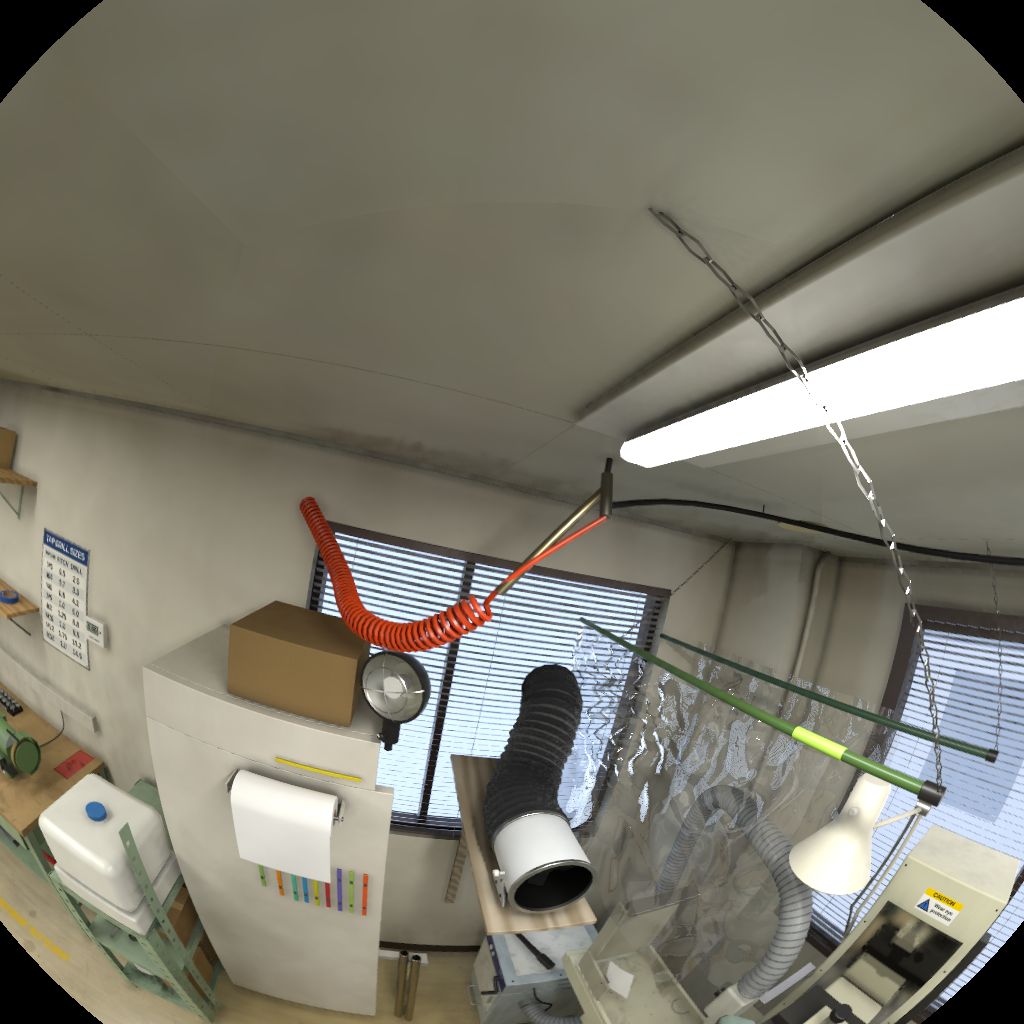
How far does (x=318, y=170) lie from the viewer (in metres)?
0.152

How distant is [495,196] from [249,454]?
1228 mm

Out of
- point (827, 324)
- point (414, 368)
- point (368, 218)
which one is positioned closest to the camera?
point (827, 324)

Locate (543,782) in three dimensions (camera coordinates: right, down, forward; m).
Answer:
(0.079, 0.674, 0.823)

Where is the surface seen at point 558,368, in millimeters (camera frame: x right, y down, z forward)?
(48, -149, 391)

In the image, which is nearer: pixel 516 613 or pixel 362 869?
pixel 362 869

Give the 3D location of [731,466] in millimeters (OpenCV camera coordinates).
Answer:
(350, -72, 560)

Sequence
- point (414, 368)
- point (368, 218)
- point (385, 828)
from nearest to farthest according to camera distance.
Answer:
point (368, 218) → point (414, 368) → point (385, 828)

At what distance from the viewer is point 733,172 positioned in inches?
4.54

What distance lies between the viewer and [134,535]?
37.40 inches

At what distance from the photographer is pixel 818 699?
655mm

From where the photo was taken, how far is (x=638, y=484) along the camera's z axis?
859mm

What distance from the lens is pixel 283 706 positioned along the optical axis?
2.263 ft

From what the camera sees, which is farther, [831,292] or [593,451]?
[593,451]

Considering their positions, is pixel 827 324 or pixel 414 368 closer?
pixel 827 324

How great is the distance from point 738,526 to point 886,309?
3.571 ft

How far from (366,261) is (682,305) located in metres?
0.239

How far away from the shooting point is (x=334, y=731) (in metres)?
0.687

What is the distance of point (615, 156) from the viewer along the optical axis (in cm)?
13.0

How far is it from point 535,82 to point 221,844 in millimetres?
1406

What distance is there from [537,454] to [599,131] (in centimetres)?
67.9

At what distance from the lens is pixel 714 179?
124 millimetres

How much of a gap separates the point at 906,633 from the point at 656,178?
4.950 ft
